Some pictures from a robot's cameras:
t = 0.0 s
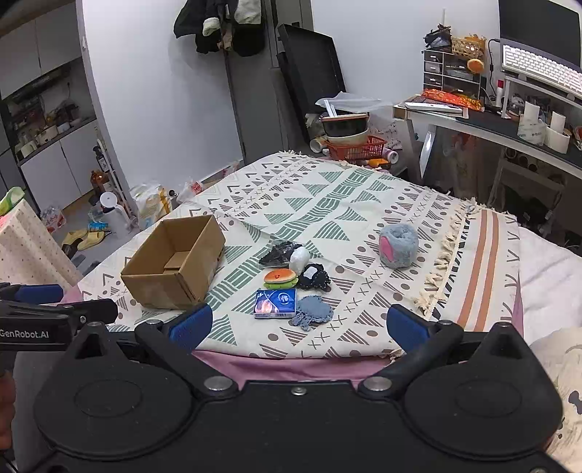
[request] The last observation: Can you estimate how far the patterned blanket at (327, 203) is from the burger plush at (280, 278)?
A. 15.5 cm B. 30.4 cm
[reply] B.
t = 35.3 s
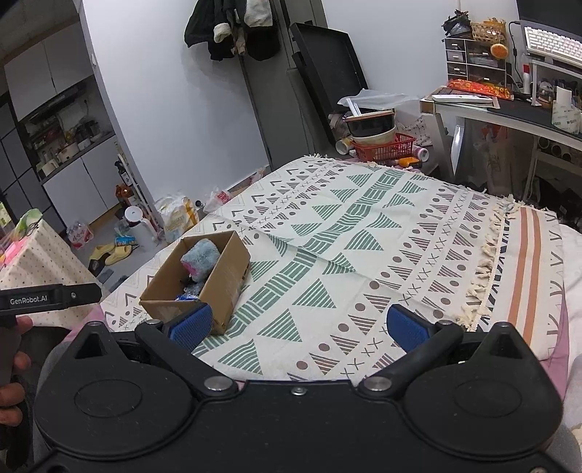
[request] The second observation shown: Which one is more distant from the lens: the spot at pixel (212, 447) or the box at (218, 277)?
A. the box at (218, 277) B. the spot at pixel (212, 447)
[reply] A.
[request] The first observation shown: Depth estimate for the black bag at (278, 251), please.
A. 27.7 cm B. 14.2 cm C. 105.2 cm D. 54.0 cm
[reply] D.
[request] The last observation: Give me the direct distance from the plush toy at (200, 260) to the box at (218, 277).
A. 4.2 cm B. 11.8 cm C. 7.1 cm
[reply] C.
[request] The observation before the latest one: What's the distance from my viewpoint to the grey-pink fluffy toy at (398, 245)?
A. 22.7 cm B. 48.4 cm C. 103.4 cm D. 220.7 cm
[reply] B.
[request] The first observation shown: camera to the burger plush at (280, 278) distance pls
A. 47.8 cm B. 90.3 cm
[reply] A.
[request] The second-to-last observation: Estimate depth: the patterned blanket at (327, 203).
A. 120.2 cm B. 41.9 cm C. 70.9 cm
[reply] C.
